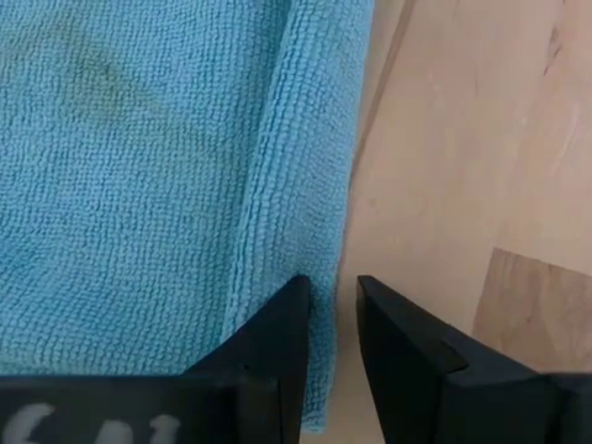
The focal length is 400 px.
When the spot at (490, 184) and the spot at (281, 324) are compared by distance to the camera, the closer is the spot at (281, 324).
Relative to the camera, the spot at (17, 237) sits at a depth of 11.0 centimetres.
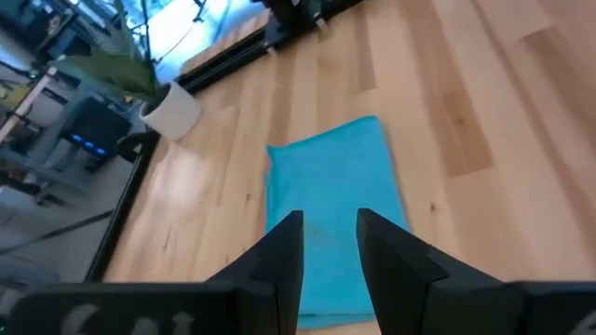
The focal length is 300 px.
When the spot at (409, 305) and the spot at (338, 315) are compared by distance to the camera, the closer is the spot at (409, 305).
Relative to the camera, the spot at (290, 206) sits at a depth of 34.3 centimetres.
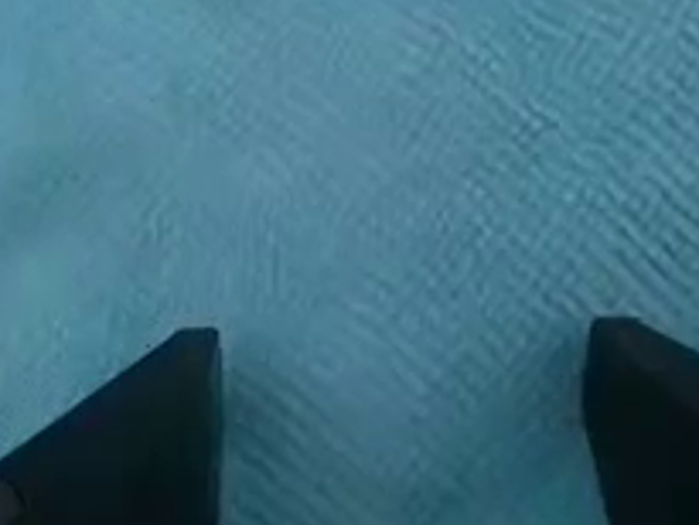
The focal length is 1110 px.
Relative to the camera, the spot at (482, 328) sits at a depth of 11.6 centimetres.
